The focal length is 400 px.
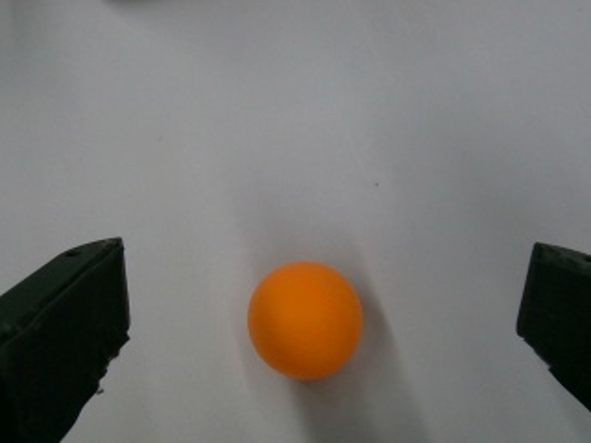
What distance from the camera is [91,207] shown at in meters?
0.179

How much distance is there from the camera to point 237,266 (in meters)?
0.166

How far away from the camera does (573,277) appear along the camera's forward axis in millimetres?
75

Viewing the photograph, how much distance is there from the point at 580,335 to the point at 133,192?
16.8 cm

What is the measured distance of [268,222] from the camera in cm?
17.1

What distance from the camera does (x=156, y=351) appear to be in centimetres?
15.8

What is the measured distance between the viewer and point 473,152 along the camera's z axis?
176mm

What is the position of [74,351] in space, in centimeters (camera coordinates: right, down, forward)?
(-3.6, 2.1, 6.4)

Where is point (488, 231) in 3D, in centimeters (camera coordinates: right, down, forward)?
(7.8, 0.4, 16.4)

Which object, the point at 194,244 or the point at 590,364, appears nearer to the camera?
the point at 590,364

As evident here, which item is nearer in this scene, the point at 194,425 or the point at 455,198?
the point at 194,425

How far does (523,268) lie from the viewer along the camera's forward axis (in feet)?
0.520

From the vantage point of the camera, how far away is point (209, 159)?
0.183m

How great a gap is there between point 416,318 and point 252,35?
156 mm

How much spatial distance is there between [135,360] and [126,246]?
48 millimetres

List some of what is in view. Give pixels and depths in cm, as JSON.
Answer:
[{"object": "orange ball", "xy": [305, 320], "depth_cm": 12.4}]

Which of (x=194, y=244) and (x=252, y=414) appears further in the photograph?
(x=194, y=244)

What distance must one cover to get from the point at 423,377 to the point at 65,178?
17.8 centimetres
